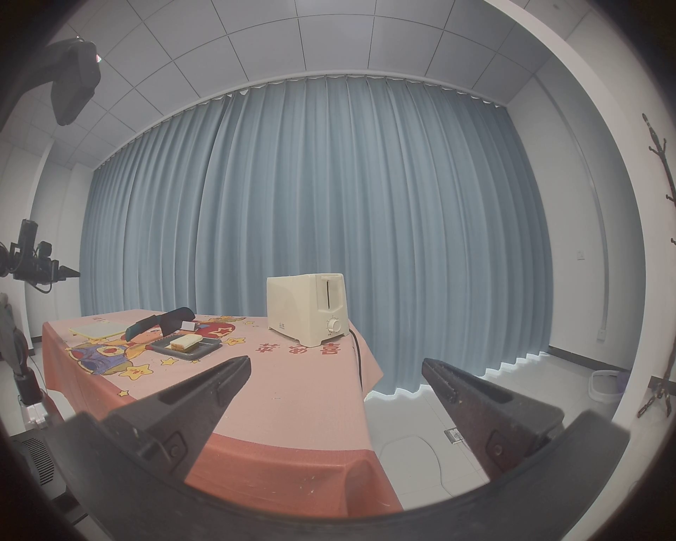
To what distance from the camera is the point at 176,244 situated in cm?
120.4

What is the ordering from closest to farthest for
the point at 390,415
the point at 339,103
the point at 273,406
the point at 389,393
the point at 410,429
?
1. the point at 273,406
2. the point at 410,429
3. the point at 390,415
4. the point at 389,393
5. the point at 339,103

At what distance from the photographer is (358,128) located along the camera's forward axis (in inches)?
48.99

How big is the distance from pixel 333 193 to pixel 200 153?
1.32 metres

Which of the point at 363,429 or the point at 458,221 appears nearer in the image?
the point at 363,429

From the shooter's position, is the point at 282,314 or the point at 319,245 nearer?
the point at 282,314

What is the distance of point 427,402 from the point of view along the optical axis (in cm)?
107.5

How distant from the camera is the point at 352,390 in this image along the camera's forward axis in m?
0.22

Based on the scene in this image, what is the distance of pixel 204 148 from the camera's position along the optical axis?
123.4cm

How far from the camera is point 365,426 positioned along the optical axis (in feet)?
0.50

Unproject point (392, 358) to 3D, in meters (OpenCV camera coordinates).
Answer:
(0.383, 0.606, 1.181)

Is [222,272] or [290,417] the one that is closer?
[290,417]

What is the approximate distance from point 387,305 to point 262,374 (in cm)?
104.7

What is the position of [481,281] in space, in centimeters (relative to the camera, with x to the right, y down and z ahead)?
(110.2, 7.8, 119.1)

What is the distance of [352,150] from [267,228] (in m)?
0.86

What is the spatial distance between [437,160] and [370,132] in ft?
1.91

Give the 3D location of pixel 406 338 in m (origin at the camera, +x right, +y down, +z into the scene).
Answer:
(0.486, 0.474, 1.204)

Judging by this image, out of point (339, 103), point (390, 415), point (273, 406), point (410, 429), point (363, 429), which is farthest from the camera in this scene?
point (339, 103)

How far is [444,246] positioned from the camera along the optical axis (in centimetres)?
120.5

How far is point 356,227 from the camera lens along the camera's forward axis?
1.22 meters

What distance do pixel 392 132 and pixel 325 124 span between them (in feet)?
1.79

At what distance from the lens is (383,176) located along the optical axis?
1.22 meters

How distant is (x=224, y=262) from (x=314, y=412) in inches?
52.36
